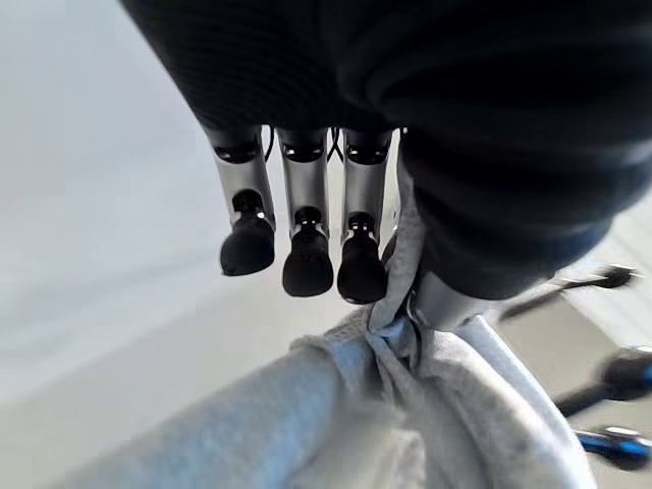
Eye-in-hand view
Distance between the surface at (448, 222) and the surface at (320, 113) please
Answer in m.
0.041 metres
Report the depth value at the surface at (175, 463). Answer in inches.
5.6 inches
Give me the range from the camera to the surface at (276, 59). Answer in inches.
2.5 inches
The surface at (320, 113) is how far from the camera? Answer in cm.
7.9 centimetres
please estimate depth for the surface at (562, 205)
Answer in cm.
6.1 centimetres
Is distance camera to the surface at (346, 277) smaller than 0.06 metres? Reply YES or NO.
NO
